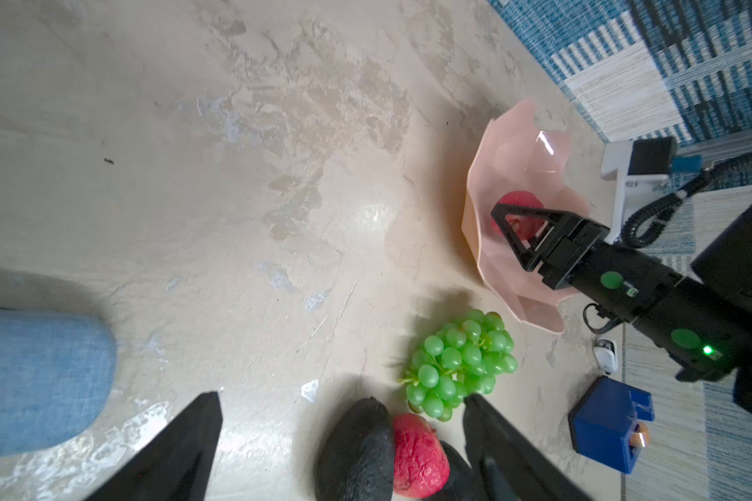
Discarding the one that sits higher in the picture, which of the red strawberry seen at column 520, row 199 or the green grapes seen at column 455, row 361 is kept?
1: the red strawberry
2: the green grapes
2
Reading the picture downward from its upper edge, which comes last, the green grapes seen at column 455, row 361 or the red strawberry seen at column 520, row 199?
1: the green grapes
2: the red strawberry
1
